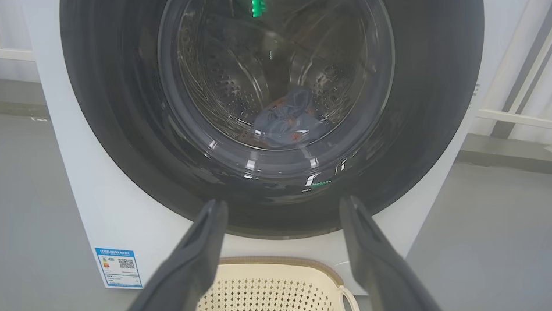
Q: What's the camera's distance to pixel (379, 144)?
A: 384 mm
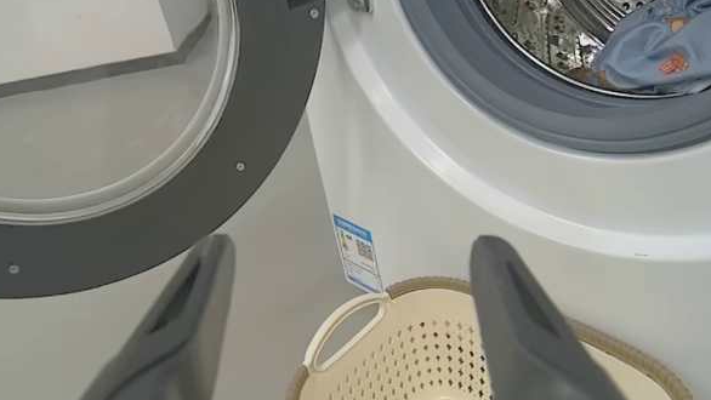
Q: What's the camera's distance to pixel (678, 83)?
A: 437 mm
